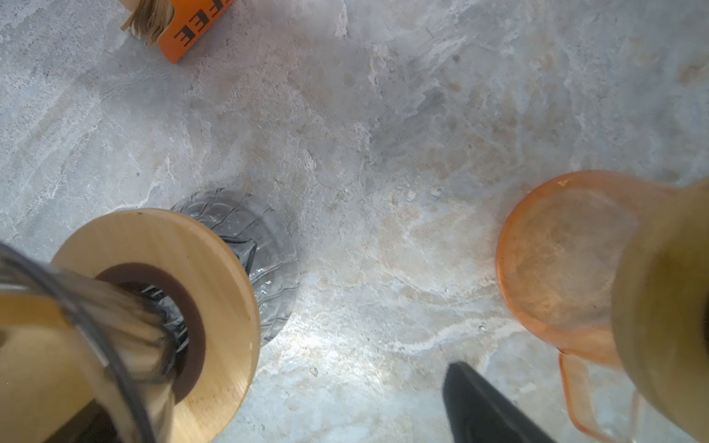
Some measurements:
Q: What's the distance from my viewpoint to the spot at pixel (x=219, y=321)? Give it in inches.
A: 4.7
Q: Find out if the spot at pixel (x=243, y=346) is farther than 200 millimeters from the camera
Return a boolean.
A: false
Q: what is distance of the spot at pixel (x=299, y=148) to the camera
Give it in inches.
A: 8.7
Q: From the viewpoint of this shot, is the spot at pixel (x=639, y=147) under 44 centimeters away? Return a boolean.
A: true
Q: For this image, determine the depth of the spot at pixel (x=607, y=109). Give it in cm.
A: 22.4
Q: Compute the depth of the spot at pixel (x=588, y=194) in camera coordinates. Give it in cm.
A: 21.8
